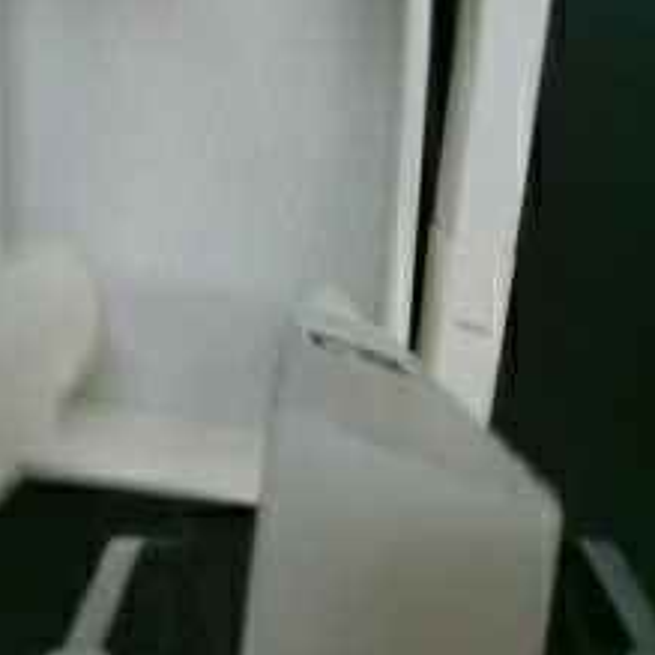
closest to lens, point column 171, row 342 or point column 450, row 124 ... point column 450, row 124
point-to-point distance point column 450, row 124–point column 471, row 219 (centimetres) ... 1.9
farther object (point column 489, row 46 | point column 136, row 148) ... point column 136, row 148
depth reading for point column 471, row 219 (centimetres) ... 15.1
